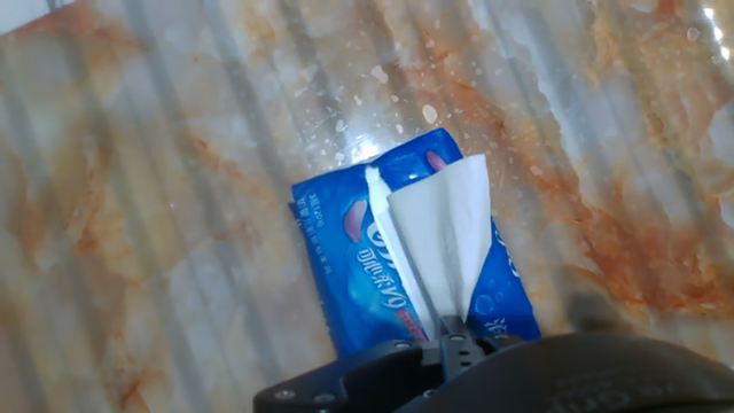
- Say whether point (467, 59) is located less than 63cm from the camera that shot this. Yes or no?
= yes
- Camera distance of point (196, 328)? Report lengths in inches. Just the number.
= 12.3
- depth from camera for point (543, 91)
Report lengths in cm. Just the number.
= 31.6
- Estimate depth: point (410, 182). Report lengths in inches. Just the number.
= 10.1
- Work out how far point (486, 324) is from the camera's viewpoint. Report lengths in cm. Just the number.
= 25.6
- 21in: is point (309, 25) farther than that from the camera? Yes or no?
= no
